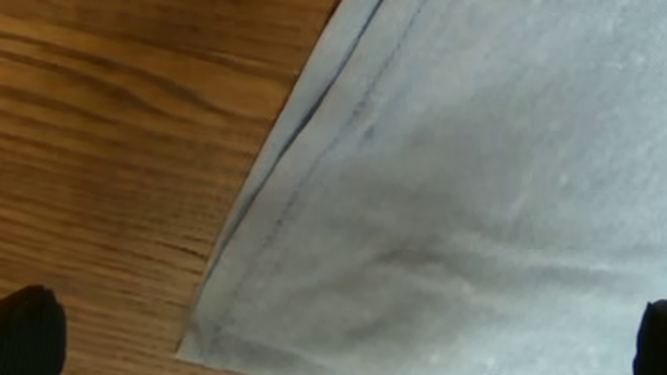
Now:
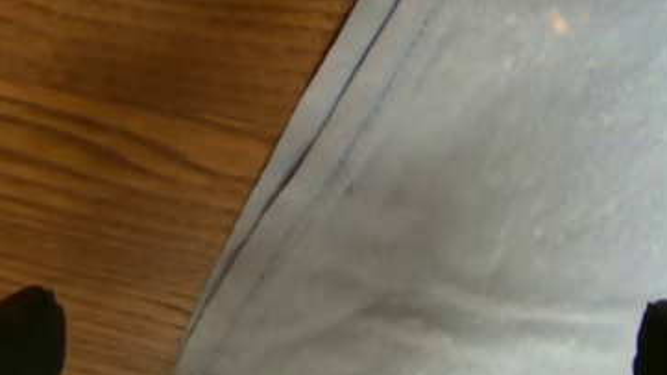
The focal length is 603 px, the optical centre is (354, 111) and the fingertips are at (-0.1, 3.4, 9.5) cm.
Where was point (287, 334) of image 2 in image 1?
[305, 280]
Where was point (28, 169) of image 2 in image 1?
[40, 110]
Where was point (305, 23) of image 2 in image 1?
out of view
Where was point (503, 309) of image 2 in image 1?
[526, 256]
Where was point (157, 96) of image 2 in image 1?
[171, 35]
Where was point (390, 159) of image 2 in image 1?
[412, 101]
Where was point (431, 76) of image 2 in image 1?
[456, 14]
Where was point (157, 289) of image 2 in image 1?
[173, 233]
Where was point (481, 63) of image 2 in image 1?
[509, 0]
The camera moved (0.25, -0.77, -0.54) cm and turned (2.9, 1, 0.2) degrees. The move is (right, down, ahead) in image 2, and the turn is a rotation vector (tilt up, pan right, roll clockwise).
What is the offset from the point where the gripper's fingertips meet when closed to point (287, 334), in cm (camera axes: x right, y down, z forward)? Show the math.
In image 1: (305, 280)
Lens distortion: small
Without the rotation = (305, 280) rotated by (-2.9, -1, -0.2) degrees = (294, 314)
Shift in y = 314 - 334 = -20 px
Pixels from centre = 314 - 111 = 203 px
Depth = (focal length * move down - pixels from centre * move ahead) / shift = (603 * (-0.77) - 203 * (-0.54)) / (-20) = (-464.31 - (-109.62)) / (-20) = -354.69 / (-20) = 17.7 cm
Right of the camera = (x - centre x) * depth / focal length = (287 - 354) * 17.7 / 603 = -2.0 cm
Down from the camera = (y - centre y) * depth / focal length = (334 - 111) * 17.7 / 603 = 6.5 cm
Offset = (right, down, depth) - fingertips = (-2.0, 6.5, 17.7) - (-0.1, 3.4, 9.5) = (-1.9, 3.1, 8.2) cm
Would the fingertips close on that exact spot? no
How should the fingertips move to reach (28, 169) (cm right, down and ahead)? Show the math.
In image 1: (40, 110)
Lens distortion: small
Without the rotation = (40, 110) rotated by (-2.9, -1, -0.2) degrees = (26, 142)
Shift in y = 142 - 169 = -27 px
Pixels from centre = 142 - 111 = 31 px
Depth = (focal length * move down - pixels from centre * move ahead) / shift = (603 * (-0.77) - 31 * (-0.54)) / (-27) = (-464.31 - (-16.74)) / (-27) = -447.57 / (-27) = 16.6 cm
Right of the camera = (x - centre x) * depth / focal length = (28 - 354) * 16.6 / 603 = -9.0 cm
Down from the camera = (y - centre y) * depth / focal length = (169 - 111) * 16.6 / 603 = 1.6 cm
Offset = (right, down, depth) - fingertips = (-9.0, 1.6, 16.6) - (-0.1, 3.4, 9.5) = (-8.9, -1.8, 7.1) cm
Would the fingertips close on that exact spot? no
